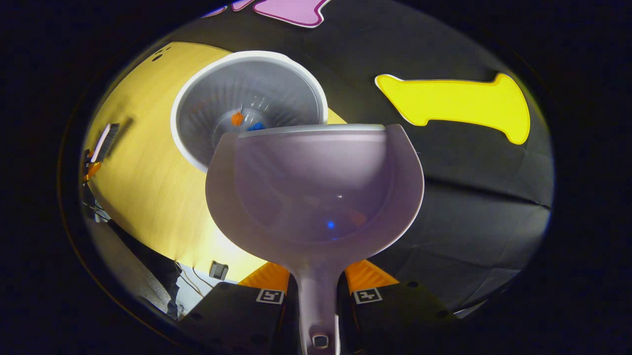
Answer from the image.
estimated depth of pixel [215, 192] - 129 mm
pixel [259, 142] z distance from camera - 167 mm
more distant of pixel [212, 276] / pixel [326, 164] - Pixel [212, 276]
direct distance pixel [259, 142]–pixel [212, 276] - 524 mm
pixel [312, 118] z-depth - 246 mm
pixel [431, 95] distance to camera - 168 mm
